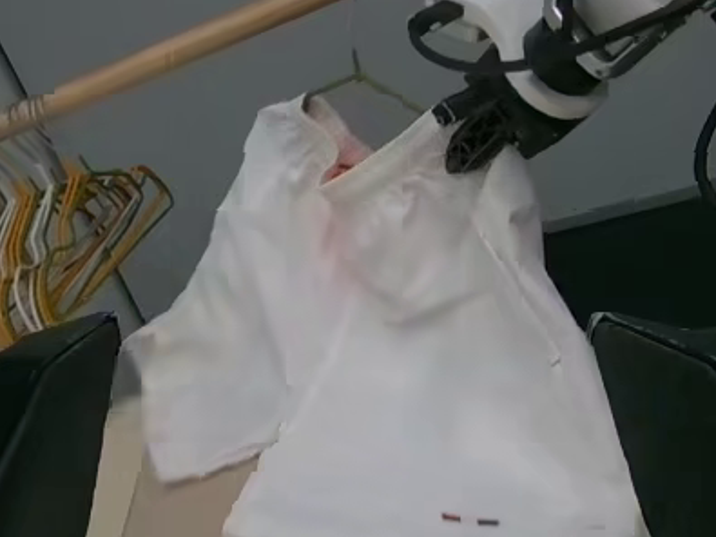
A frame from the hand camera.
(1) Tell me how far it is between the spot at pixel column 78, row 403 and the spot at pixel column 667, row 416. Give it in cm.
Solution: 7 cm
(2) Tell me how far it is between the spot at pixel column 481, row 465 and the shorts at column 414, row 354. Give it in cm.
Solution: 10 cm
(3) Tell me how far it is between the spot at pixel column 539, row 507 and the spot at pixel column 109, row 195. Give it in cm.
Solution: 56 cm
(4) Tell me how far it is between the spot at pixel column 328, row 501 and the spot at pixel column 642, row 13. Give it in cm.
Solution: 33 cm
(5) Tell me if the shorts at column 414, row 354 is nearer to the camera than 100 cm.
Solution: yes
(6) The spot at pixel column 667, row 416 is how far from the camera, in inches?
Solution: 4 in
